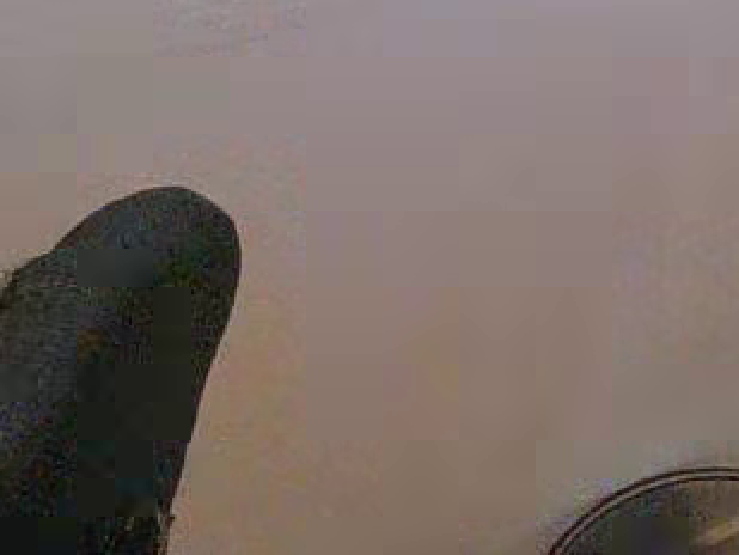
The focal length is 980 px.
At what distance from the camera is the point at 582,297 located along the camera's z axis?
43.3cm

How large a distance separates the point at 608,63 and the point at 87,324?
11.10 inches

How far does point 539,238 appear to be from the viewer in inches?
15.30

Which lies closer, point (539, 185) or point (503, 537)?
point (539, 185)

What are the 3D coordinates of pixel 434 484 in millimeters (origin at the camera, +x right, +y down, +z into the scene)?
(35, 107, 519)

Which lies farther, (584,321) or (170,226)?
(584,321)

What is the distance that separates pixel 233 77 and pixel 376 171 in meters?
0.068

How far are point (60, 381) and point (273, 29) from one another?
8.37 inches

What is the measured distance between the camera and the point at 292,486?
0.468m

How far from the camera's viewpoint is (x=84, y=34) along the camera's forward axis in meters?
0.250

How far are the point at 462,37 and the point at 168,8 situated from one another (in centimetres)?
9.1

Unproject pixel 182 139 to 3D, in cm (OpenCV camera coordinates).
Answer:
(-5.4, -4.0, 28.8)

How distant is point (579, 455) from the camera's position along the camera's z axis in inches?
21.86

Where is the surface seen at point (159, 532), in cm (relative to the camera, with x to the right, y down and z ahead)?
(-1.7, 2.1, 8.4)

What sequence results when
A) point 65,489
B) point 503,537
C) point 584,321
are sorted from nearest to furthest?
1. point 65,489
2. point 584,321
3. point 503,537

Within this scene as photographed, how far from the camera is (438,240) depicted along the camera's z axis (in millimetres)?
368

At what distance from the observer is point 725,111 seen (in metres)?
0.369

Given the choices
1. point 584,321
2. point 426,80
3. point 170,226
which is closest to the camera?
point 170,226

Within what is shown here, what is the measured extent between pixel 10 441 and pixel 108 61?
210mm

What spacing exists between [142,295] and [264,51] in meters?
0.203

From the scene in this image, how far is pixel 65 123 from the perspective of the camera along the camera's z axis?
27.0cm

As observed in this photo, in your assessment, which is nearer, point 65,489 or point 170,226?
point 65,489

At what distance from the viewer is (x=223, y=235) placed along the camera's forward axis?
10.0cm
